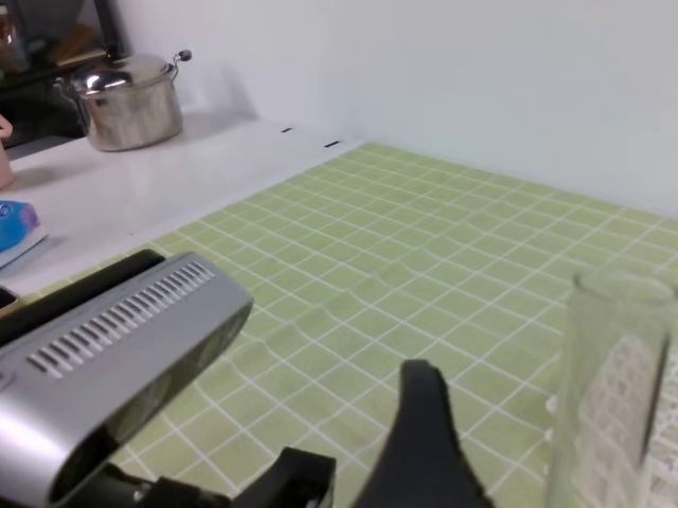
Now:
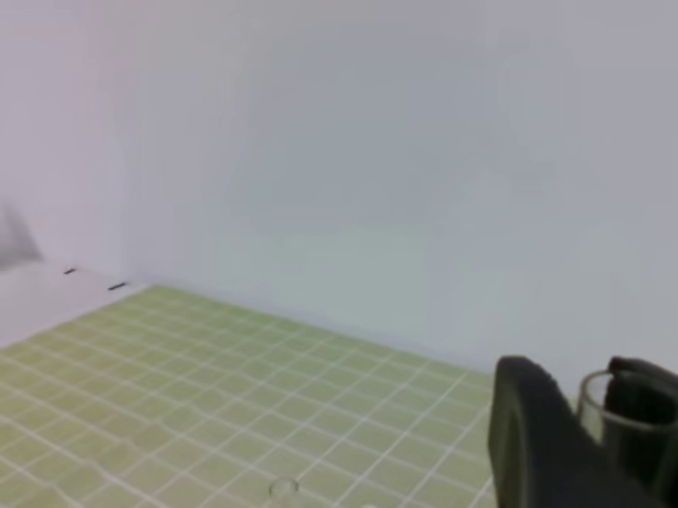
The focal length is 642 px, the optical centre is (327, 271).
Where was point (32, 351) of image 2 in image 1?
[274, 200]
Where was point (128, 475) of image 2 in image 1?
[382, 303]
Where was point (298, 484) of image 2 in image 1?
[539, 321]
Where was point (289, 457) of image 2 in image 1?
[527, 298]
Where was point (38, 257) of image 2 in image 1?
[255, 117]
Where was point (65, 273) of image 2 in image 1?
[282, 132]
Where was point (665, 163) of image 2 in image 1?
out of view
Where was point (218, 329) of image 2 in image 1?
[437, 184]
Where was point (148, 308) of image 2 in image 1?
[367, 164]
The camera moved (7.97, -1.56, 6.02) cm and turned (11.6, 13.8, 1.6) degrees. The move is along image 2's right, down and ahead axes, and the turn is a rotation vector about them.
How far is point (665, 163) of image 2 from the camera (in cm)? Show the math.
Same point in image 1: out of view, so can't triangulate
Estimated depth ≈ 56.0 cm
